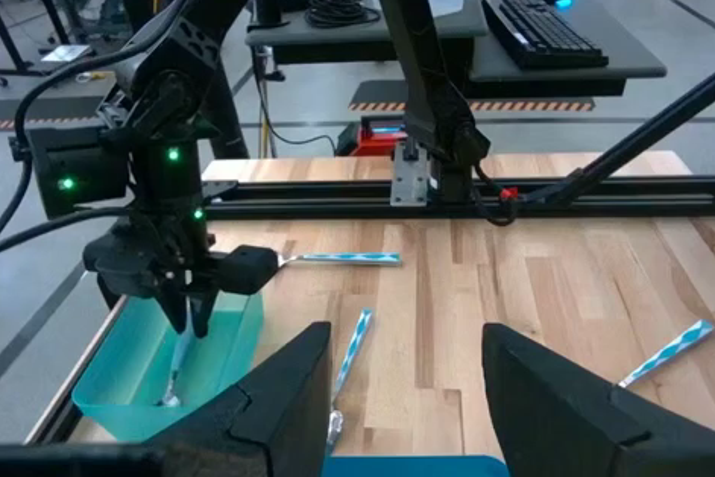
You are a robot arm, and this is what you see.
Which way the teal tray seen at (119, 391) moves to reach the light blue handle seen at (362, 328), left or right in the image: right.
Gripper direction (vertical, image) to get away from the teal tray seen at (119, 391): up.
